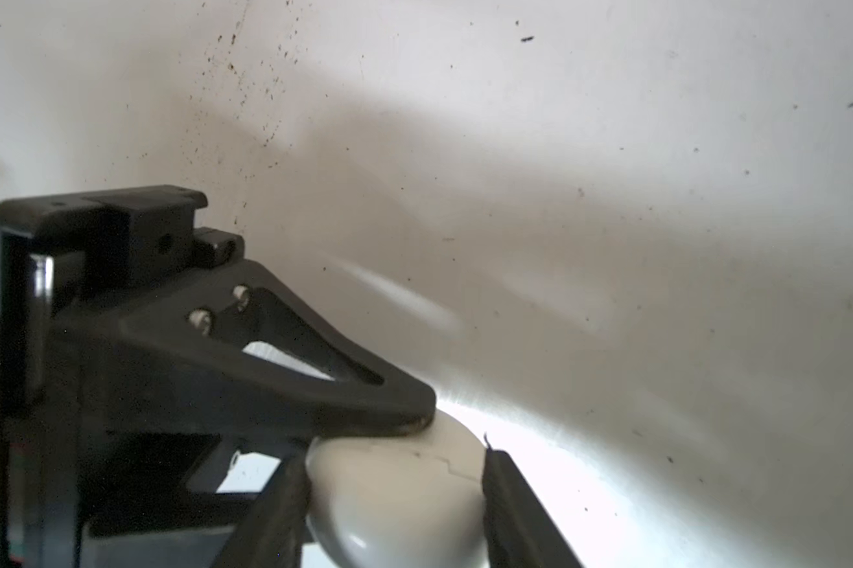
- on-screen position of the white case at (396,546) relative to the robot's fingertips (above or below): below
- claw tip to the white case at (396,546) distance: 0.5 in
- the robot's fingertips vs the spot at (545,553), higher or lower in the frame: higher
